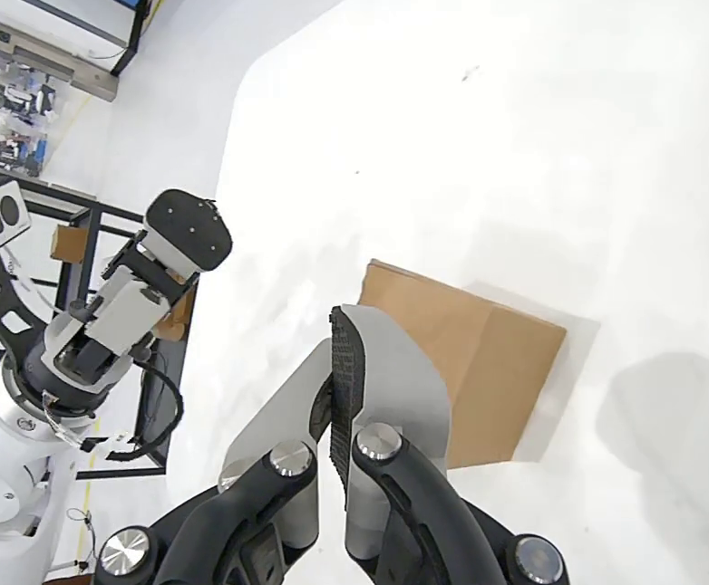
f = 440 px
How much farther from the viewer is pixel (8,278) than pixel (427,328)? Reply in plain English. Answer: 0.073 meters more distance.
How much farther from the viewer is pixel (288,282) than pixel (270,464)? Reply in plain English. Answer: 0.354 meters more distance.
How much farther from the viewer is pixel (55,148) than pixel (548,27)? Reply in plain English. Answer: 3.884 meters more distance.
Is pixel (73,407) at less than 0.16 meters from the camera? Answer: No
